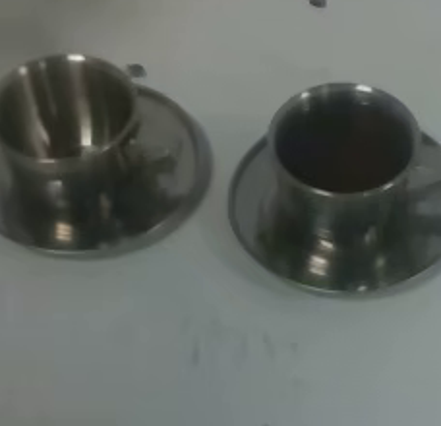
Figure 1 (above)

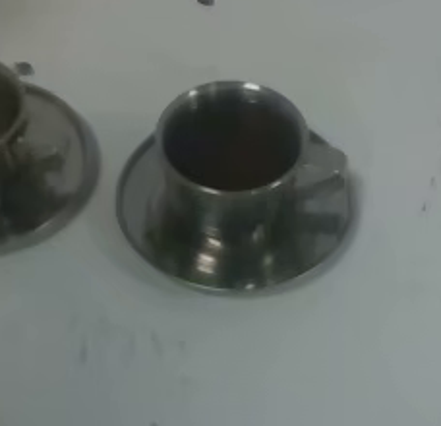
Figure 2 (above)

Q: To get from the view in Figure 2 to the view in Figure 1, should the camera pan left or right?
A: left
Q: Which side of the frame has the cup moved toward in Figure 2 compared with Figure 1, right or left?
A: left
